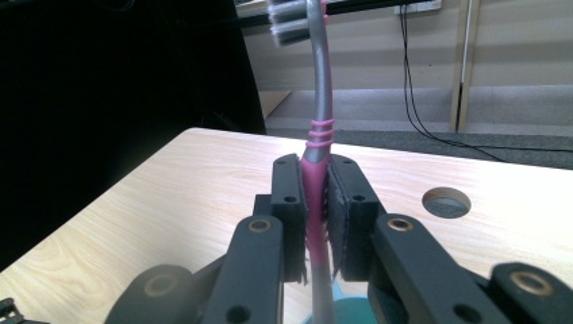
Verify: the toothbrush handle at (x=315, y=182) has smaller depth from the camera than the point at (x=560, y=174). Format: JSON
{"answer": true}
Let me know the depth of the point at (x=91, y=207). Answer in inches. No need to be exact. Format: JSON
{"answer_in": 21}
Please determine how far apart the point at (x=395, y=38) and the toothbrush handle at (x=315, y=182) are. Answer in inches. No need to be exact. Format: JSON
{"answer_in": 55}
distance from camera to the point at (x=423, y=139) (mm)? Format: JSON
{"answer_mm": 1515}
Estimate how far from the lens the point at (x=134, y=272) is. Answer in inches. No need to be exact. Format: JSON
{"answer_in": 15}
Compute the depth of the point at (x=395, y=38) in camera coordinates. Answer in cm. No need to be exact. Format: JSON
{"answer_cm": 129}
